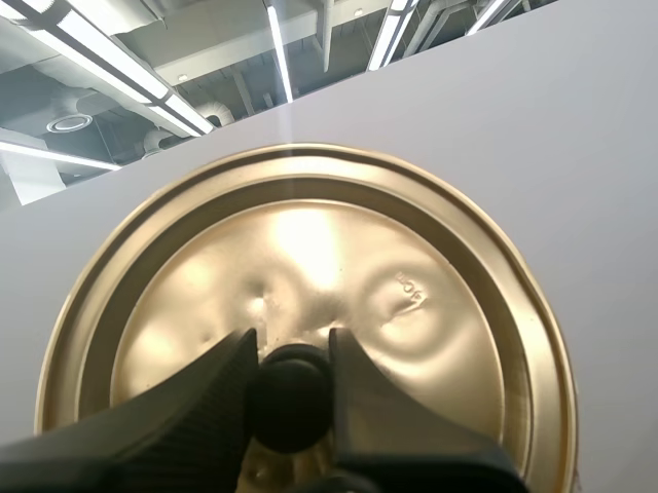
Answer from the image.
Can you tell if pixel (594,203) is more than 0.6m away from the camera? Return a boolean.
False
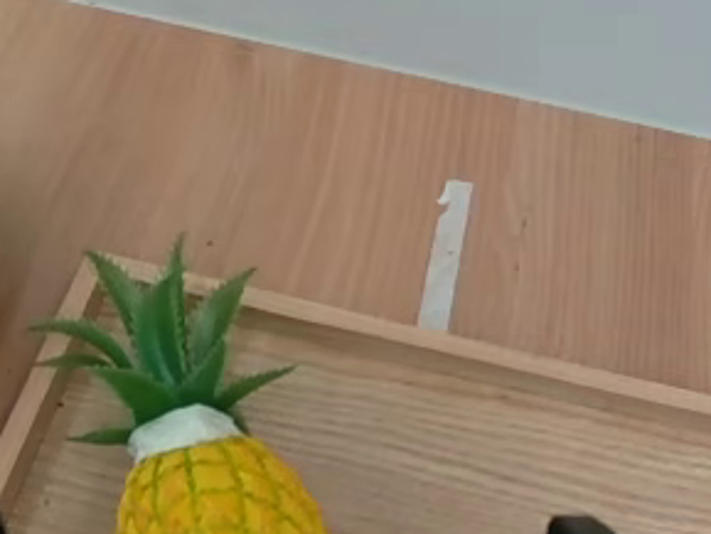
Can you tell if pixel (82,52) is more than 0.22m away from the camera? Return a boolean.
True
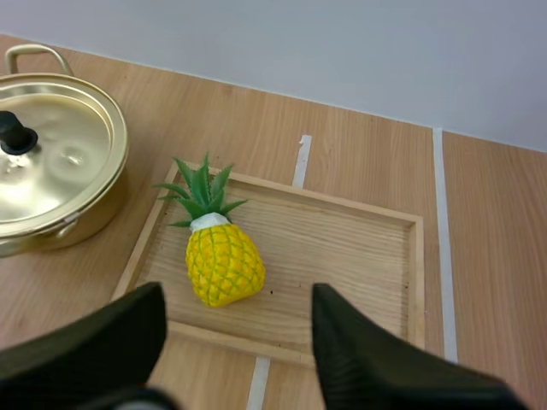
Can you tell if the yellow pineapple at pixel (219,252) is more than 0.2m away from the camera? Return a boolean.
True
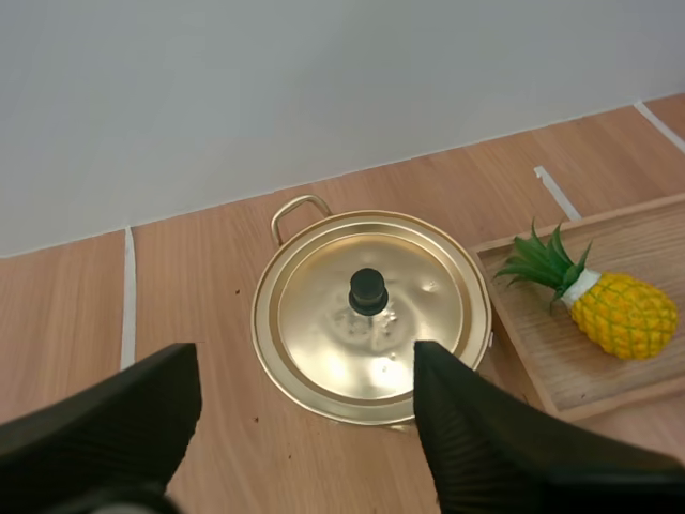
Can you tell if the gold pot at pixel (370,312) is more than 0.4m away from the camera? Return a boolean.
False
